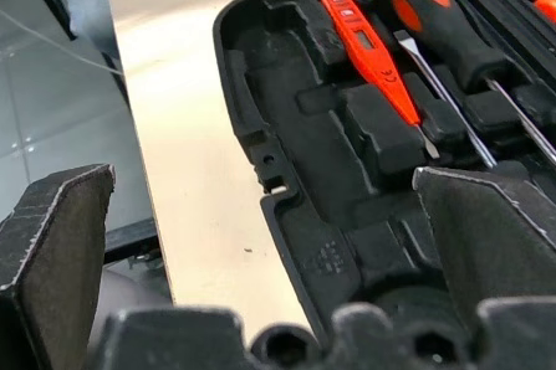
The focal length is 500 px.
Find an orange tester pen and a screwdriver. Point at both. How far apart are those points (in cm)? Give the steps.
Orange tester pen: pixel (371, 44), depth ≈ 25.4 cm
Screwdriver: pixel (462, 31), depth ≈ 24.4 cm
Difference across the image ≈ 4.3 cm
Depth difference = 25.4 - 24.4 = 1.0 cm
Distance = √(difference across the image² + depth difference²) = √(4.3² + 1.0²) = 4.4 cm
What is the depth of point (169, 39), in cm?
32.3
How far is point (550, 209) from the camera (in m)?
0.070
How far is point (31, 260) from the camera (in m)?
0.062
